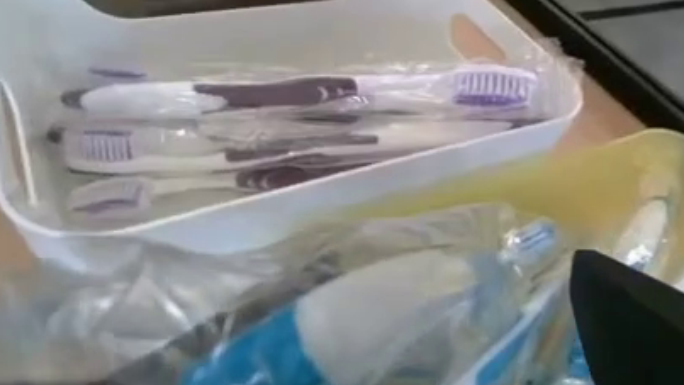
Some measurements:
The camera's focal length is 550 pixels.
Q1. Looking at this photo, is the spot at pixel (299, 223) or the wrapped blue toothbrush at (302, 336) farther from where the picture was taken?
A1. The spot at pixel (299, 223).

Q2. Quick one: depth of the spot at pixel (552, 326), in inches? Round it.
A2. Approximately 6 in.

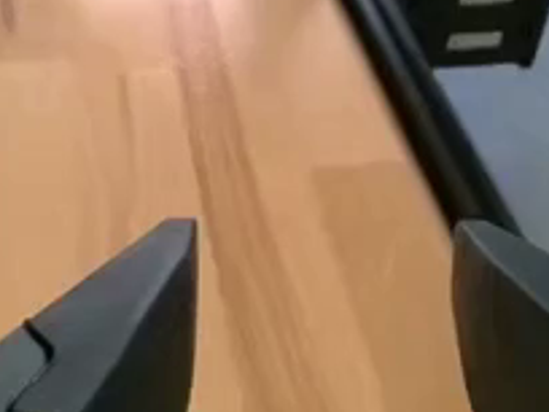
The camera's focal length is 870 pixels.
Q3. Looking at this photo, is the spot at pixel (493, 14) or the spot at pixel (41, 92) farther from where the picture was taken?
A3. The spot at pixel (493, 14).

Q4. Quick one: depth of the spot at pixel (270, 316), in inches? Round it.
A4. Approximately 13 in.

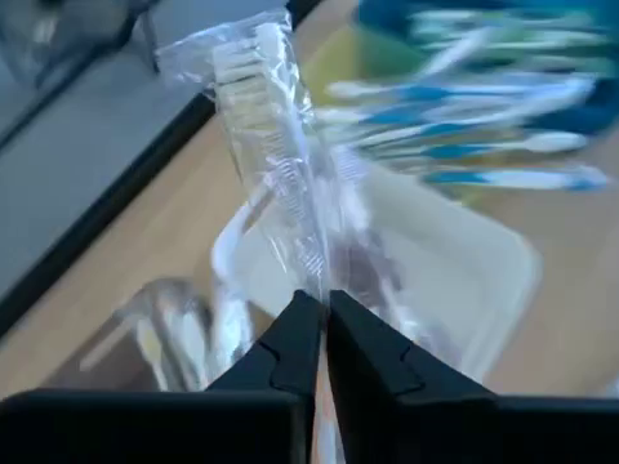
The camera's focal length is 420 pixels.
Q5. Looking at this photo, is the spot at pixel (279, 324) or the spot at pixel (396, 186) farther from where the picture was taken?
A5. The spot at pixel (396, 186).

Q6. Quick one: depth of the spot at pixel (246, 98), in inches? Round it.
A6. Approximately 5 in.

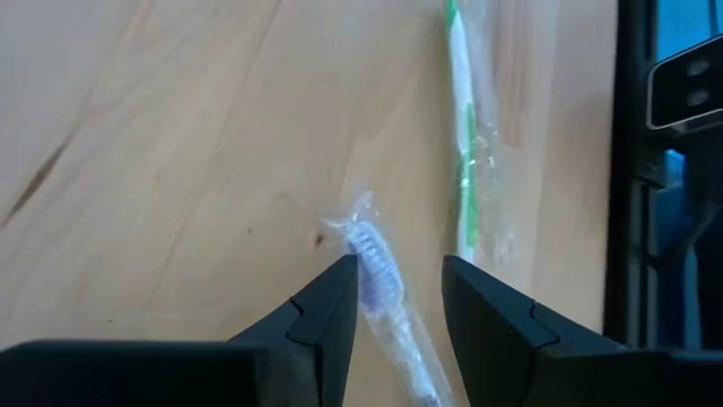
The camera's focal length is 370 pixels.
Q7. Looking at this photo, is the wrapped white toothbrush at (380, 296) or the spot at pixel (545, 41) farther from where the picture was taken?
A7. The spot at pixel (545, 41).

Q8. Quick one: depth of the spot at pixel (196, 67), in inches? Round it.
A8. Approximately 5 in.

